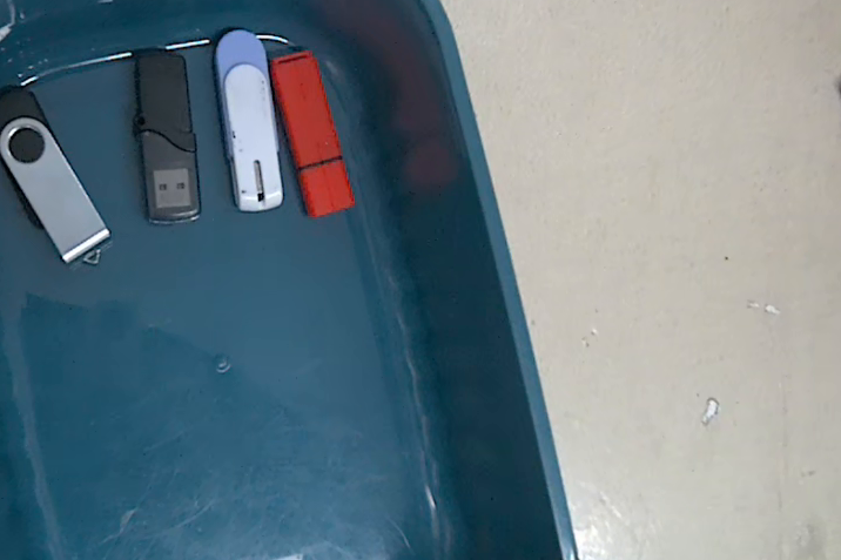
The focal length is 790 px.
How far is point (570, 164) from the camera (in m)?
0.32
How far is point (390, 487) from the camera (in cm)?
28.2
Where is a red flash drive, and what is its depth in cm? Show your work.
Location: (297, 83)
Opposite edges: (290, 53), (332, 213)
Size in pixels = √((332 − 290)² + (213 − 53)²) = 165 px
Physical size ≈ 5.6 cm
Distance from the camera = focal length × physical size / size in pixels = 790 × 5.6 / 165 = 26.8 cm
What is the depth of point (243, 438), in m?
0.27
